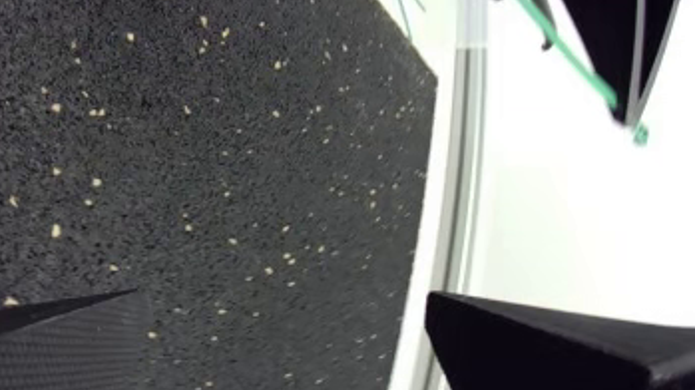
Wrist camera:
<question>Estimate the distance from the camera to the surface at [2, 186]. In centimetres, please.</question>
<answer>Roughly 15.9 centimetres</answer>
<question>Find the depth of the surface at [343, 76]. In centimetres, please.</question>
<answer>Roughly 37.9 centimetres</answer>
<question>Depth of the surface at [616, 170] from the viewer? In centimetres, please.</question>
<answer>Roughly 50.0 centimetres</answer>
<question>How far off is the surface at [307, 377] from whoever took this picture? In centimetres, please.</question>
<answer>Roughly 33.0 centimetres</answer>
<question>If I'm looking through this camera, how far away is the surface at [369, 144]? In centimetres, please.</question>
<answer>Roughly 40.8 centimetres</answer>
